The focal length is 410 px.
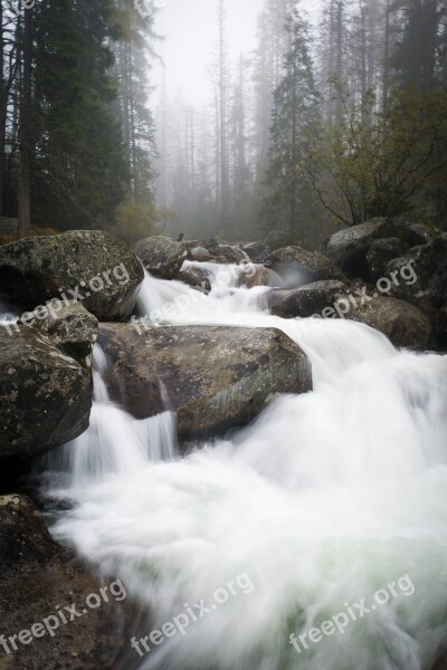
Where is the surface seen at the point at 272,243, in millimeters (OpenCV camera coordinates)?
(2370, -4440, 19891)

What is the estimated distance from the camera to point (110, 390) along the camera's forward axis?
4742 millimetres

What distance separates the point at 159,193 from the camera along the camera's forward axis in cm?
5025

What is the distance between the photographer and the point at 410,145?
11211mm

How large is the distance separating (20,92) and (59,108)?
1035 millimetres

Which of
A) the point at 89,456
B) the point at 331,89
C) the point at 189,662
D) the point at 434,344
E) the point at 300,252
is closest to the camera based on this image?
the point at 189,662

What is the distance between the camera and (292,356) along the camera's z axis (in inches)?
201

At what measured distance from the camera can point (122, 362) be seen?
493 centimetres

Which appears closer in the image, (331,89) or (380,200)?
(380,200)

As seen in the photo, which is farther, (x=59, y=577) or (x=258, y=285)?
(x=258, y=285)

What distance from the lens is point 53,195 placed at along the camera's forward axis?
1259 centimetres

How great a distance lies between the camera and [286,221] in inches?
938

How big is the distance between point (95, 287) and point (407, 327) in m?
5.70

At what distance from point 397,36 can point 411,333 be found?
2791 cm

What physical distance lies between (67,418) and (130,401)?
123 centimetres

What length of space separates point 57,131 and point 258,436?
10473mm

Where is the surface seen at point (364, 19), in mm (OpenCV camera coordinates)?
(9123, -20373, 26328)

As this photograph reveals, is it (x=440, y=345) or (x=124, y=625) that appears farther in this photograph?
(x=440, y=345)

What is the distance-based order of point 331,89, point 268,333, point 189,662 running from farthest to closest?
point 331,89 > point 268,333 > point 189,662

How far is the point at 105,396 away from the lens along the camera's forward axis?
15.4ft

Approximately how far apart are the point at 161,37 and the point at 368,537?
1133 inches

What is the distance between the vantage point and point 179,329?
545 cm

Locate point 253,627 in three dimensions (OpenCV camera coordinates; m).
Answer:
(0.19, 1.89, 2.64)
